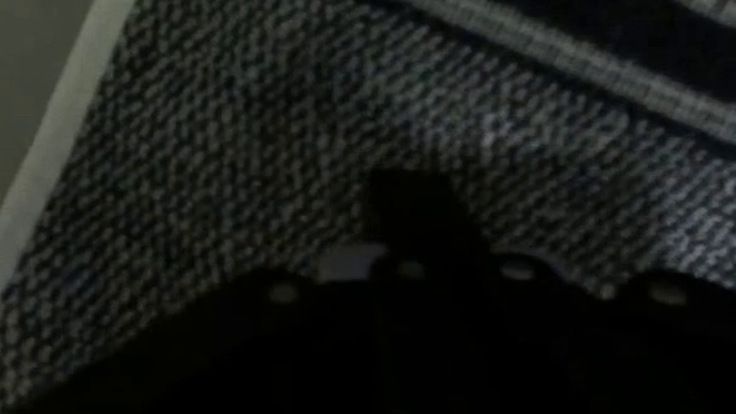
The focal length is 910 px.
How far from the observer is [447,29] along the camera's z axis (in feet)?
0.589

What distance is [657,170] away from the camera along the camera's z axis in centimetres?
18.5

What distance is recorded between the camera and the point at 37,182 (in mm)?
182

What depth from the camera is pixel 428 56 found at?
18.0cm

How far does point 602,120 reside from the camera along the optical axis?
183 millimetres

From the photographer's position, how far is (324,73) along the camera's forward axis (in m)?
0.181

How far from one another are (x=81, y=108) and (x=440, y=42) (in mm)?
74

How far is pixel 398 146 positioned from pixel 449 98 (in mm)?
14

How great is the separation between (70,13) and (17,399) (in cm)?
8.2

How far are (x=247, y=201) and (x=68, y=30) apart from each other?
0.172ft

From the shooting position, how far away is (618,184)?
0.606 feet

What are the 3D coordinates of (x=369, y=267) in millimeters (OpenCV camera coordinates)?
(0, 9, 134)

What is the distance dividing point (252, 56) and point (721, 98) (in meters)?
0.091

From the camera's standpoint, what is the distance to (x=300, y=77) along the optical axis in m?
0.181

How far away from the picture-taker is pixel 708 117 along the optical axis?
0.183 m

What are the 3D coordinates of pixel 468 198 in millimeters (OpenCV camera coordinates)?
(20, -2, 184)

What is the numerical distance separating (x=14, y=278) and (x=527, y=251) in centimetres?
10.4

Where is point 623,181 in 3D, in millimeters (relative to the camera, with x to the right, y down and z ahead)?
(49, -5, 185)
